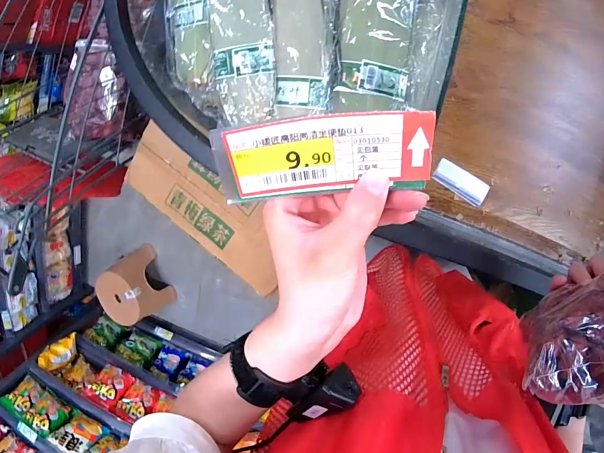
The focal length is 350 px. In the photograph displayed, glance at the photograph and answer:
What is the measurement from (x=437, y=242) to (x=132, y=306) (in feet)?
4.32

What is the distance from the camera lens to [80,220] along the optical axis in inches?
60.02

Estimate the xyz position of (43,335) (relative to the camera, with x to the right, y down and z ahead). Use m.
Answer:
(-1.381, 0.552, 1.449)

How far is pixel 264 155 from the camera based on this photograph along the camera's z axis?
0.16m

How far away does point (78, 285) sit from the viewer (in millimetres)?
1588

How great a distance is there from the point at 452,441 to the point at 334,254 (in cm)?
19.8

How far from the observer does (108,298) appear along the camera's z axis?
137.5cm

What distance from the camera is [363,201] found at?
162 millimetres

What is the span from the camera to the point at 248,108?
51.8cm

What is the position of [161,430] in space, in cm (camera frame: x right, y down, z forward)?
(-11.1, 16.1, 23.0)

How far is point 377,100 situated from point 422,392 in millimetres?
413

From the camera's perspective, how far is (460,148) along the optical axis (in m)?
0.54

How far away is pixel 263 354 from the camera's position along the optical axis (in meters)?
0.22

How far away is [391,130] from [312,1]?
0.43m

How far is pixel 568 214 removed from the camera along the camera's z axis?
0.52m

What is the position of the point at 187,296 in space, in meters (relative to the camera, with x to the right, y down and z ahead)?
(-0.546, 0.332, 1.602)
